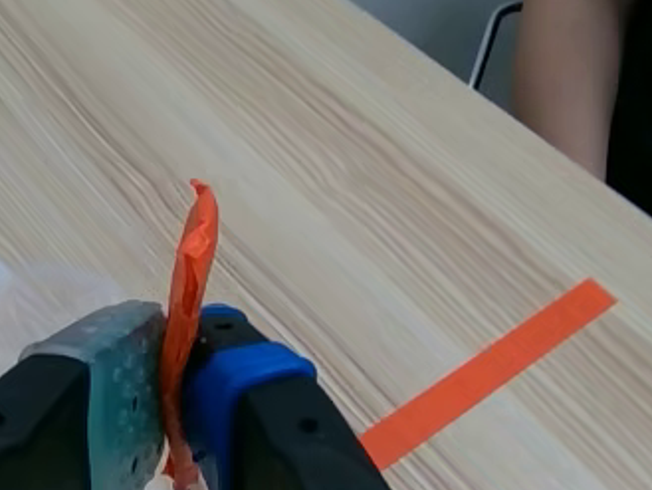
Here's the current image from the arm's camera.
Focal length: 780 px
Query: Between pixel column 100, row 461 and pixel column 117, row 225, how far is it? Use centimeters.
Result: approximately 35.2 cm
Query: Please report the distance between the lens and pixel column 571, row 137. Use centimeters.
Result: approximately 61.5 cm
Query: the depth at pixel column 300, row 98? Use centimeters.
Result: approximately 52.3 cm
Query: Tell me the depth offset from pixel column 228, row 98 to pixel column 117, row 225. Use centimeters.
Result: approximately -7.8 cm
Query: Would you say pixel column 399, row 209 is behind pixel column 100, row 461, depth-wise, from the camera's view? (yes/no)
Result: yes
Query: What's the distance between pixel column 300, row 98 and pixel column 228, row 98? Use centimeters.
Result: approximately 4.7 cm
